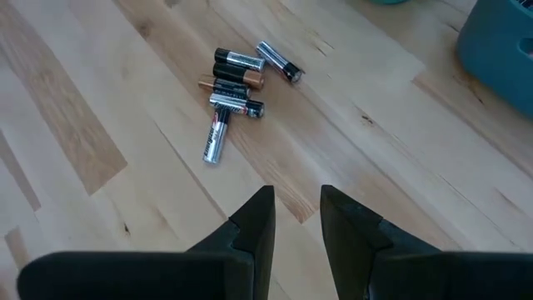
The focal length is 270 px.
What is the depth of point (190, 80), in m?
0.268
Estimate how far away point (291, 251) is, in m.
0.214
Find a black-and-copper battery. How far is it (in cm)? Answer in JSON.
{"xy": [226, 71], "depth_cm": 24.9}
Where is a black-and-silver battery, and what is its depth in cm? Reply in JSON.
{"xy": [281, 65], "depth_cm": 24.4}
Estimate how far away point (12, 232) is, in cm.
25.3
